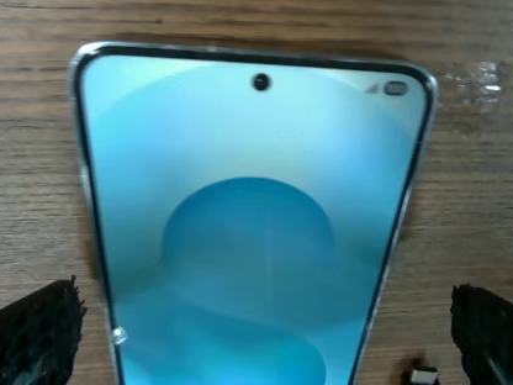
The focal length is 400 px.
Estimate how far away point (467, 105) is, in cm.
9.2
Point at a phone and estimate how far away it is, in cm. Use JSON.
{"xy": [253, 146], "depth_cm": 8.2}
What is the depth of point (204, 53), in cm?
7.5
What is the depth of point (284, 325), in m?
0.108
